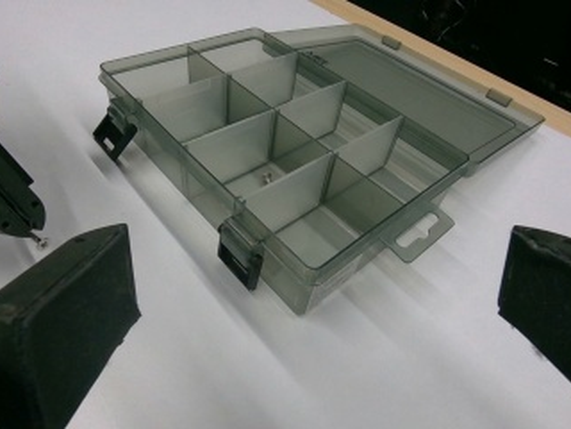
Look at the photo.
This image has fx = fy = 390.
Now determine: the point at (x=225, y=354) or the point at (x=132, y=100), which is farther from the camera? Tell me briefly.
It's the point at (x=132, y=100).
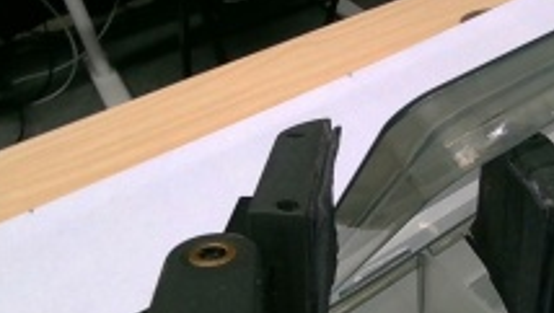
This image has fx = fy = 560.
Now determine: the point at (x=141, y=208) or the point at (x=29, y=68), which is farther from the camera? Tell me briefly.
It's the point at (x=29, y=68).
